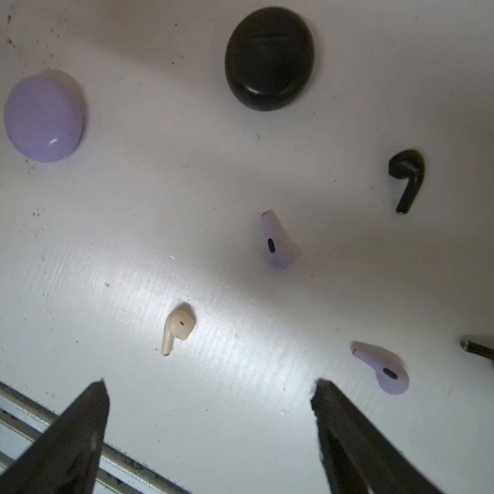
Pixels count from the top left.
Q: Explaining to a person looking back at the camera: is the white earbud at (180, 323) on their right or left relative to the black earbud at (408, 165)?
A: right
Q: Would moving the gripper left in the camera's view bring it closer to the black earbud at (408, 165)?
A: no
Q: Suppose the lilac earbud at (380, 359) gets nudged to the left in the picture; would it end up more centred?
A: yes
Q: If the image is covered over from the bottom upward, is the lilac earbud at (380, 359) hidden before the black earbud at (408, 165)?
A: yes
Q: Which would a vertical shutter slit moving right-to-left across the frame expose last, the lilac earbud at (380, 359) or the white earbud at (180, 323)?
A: the white earbud
